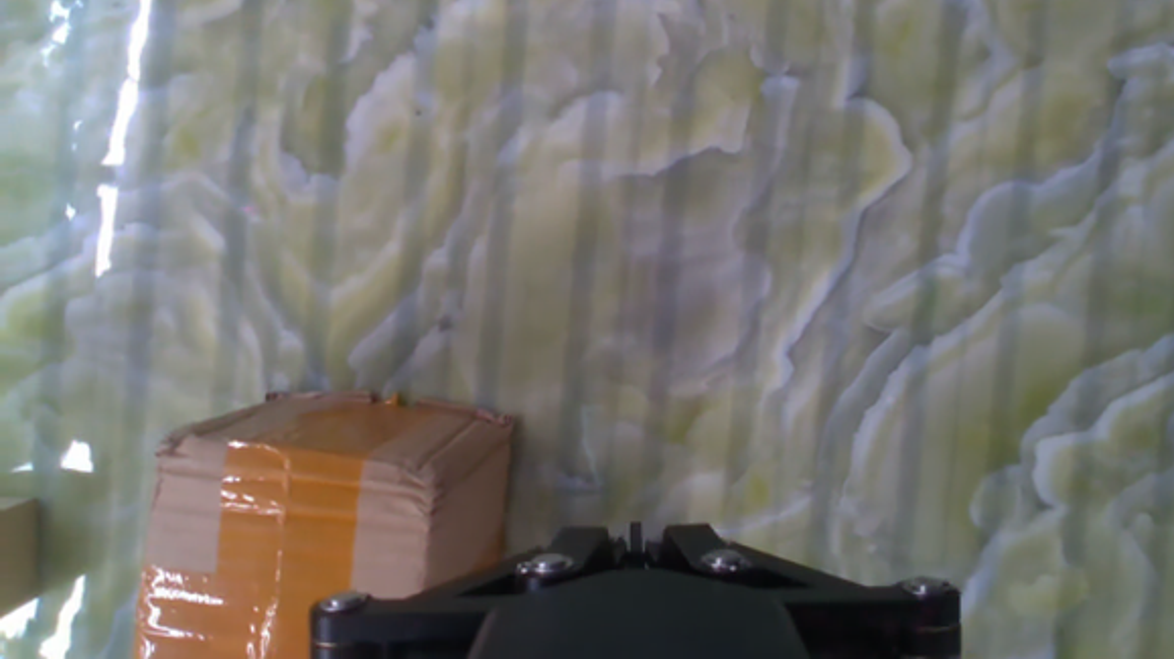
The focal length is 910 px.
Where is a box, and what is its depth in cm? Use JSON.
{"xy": [331, 493], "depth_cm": 30.3}
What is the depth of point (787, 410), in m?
0.419
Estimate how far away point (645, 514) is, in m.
0.419
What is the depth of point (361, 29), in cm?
41.2
